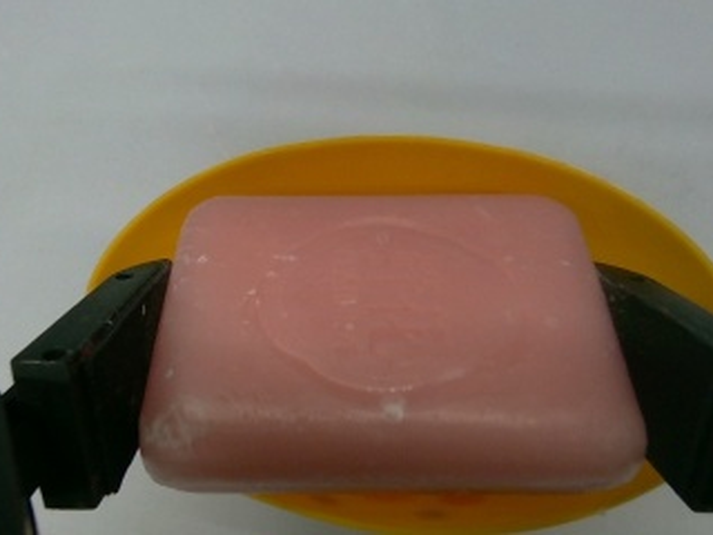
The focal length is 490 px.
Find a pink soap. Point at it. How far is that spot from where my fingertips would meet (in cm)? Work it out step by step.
Where the fingertips would meet: at (369, 295), depth ≈ 11.2 cm
Pink soap: at (388, 357), depth ≈ 7.1 cm
Forward = object depth − fingertip depth = 7.1 − 11.2 = -4.1 cm
Right of the fingertips ≈ 0.0 cm
Down from the fingertips ≈ 0.7 cm
Distance = √(forward² + right² + down²) = √((-4.1)² + 0.0² + 0.7²) = 4.2 cm
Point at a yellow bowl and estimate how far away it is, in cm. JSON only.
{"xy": [353, 166], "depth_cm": 10.6}
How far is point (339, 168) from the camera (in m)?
0.11
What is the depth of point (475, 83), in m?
0.17
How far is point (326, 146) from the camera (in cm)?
10.3
